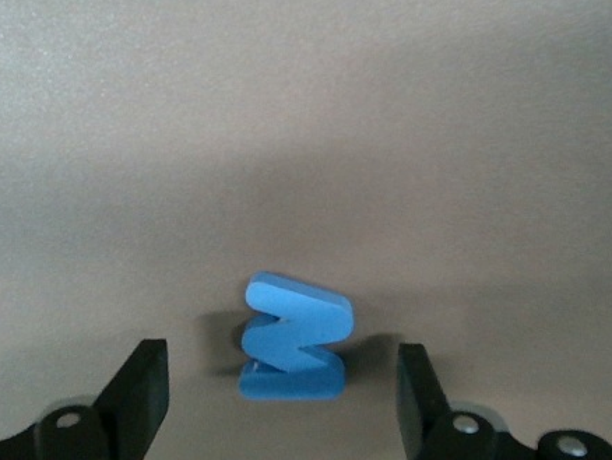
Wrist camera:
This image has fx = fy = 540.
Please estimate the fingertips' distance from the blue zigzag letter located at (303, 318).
The fingertips are 25 mm from the blue zigzag letter located at (303, 318).
